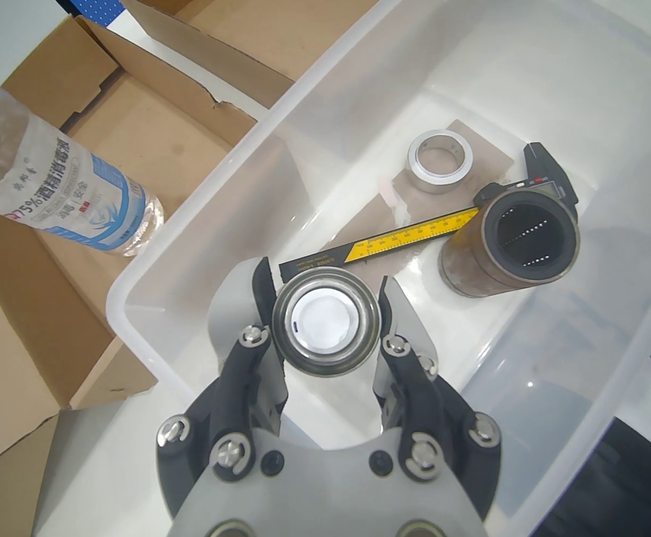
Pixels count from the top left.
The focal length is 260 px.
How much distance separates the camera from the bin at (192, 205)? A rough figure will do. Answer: 124 mm.
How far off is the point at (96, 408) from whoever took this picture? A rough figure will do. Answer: 208 mm.
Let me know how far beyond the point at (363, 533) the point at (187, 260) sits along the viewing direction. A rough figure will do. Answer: 92 mm.
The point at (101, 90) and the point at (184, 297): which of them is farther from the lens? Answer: The point at (101, 90).
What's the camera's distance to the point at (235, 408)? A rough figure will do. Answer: 71 mm.
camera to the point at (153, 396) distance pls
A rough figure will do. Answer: 204 mm.
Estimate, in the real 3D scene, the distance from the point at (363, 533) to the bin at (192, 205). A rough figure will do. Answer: 134 mm.
